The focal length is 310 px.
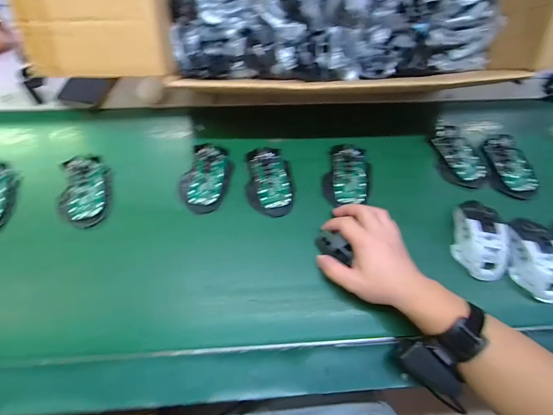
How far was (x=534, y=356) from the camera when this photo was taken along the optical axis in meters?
0.325

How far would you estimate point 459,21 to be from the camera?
0.478 meters

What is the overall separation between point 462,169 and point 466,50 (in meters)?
0.179

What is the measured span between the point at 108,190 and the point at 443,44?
55.5cm

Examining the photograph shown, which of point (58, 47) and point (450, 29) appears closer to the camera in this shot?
point (58, 47)

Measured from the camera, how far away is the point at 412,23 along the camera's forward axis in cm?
53.6

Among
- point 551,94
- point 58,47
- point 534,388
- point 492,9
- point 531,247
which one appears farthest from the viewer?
point 551,94

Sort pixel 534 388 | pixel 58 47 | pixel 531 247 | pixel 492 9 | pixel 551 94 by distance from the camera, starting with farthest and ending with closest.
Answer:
pixel 551 94
pixel 492 9
pixel 531 247
pixel 58 47
pixel 534 388

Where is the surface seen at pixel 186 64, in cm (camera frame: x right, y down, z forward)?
(-13.5, -21.1, 46.0)

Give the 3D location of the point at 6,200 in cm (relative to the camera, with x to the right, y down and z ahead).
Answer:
(-39.5, -1.0, 43.2)

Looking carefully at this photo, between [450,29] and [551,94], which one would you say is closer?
[450,29]

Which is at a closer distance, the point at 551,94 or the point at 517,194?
the point at 517,194

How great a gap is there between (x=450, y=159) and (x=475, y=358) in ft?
1.004

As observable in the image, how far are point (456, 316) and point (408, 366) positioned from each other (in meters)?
0.080

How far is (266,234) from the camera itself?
46.5 cm

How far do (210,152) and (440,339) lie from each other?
1.262 feet

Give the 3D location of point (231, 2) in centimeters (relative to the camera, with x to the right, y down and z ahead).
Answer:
(-6.6, -29.2, 44.9)

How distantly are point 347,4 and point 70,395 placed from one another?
1.999 feet

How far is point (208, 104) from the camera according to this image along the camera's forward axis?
1.819 ft

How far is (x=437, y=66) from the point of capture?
0.516 meters

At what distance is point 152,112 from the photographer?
545 mm

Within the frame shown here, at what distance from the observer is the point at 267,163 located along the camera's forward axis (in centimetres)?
48.8

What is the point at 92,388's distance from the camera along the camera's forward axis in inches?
13.70
